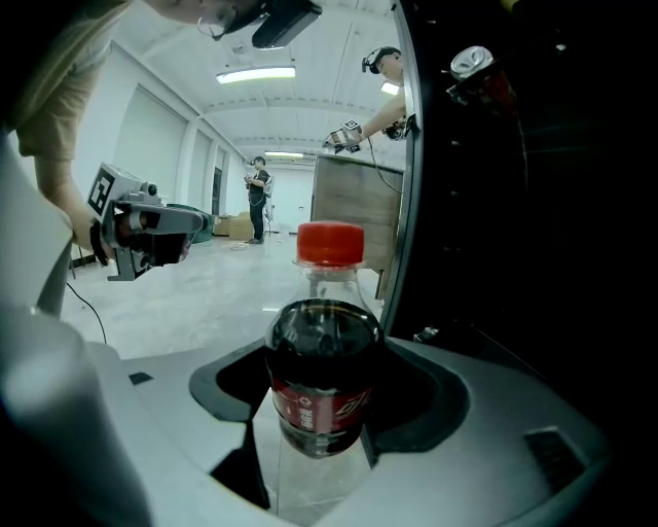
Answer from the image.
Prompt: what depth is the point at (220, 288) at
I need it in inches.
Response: 32.8 inches

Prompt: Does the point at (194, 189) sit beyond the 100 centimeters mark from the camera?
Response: Yes

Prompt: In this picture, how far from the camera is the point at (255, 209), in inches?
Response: 99.2 inches

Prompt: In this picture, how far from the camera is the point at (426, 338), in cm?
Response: 18.7 centimeters

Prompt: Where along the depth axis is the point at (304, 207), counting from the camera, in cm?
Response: 577.5 centimeters

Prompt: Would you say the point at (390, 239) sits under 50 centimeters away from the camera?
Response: No

